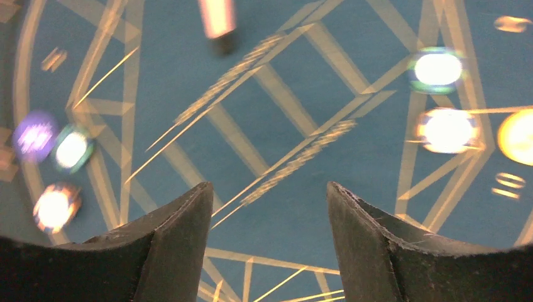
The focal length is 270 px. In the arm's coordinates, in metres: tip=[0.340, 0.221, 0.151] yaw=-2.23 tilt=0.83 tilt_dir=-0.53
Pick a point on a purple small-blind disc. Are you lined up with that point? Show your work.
Purple small-blind disc: pixel (36, 132)
Where the gripper would land if lowered straight down: (287, 181)
Offset right in the picture ≈ -0.281 m
Offset up in the picture ≈ 0.053 m
Picture right, in the arm's axes = (cos(yaw), sin(yaw)) = (cos(-2.23), sin(-2.23)) = (-0.612, -0.790)
Picture up, in the arm's axes = (-sin(yaw), cos(yaw)) = (0.790, -0.612)
Move = offset right × picture right + offset up × picture up = -0.281 × (-0.612, -0.790) + 0.053 × (0.790, -0.612) = (0.214, 0.190) m
New position = tip + move = (0.340, 0.221) + (0.214, 0.190) = (0.554, 0.411) m
Length of the move = √(0.214² + 0.190²) = 0.286 m
Lined up (within 0.02 m)? 0.286 ≥ 0.02, so no
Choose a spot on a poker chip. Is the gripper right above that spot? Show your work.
Poker chip: pixel (56, 207)
Where the gripper would land if lowered straight down: (287, 181)
Offset right in the picture ≈ -0.247 m
Offset up in the picture ≈ -0.029 m
Picture right, in the arm's axes = (cos(yaw), sin(yaw)) = (cos(-2.23), sin(-2.23)) = (-0.612, -0.790)
Picture up, in the arm's axes = (-sin(yaw), cos(yaw)) = (0.790, -0.612)
Move = offset right × picture right + offset up × picture up = -0.247 × (-0.612, -0.790) + (-0.029) × (0.790, -0.612) = (0.128, 0.213) m
New position = tip + move = (0.340, 0.221) + (0.128, 0.213) = (0.468, 0.434) m
Length of the move = √(0.128² + 0.213²) = 0.249 m
Lined up (within 0.02 m)? 0.249 ≥ 0.02, so no
